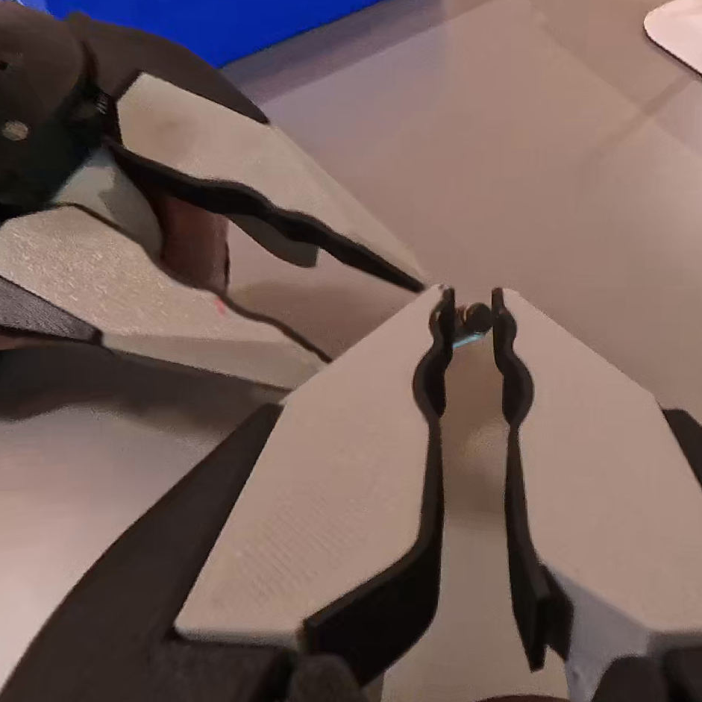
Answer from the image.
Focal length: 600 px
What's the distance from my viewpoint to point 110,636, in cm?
7
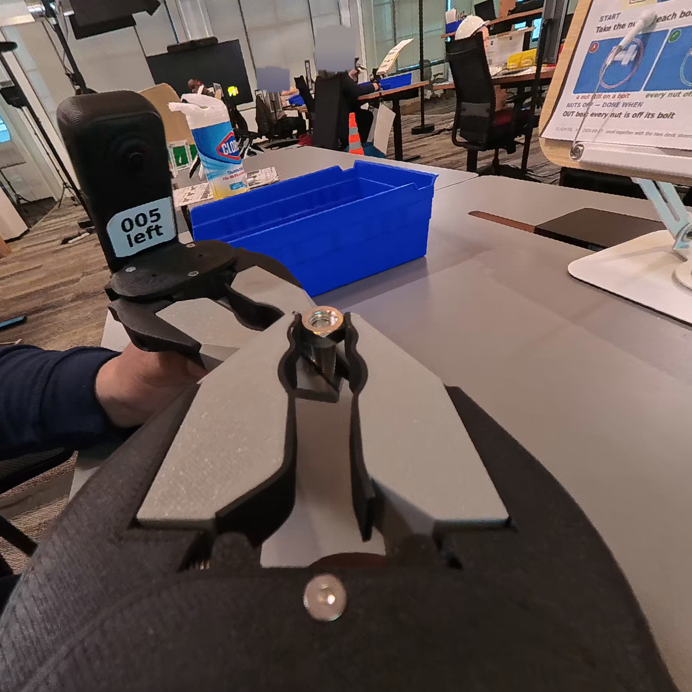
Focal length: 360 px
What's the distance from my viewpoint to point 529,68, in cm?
251
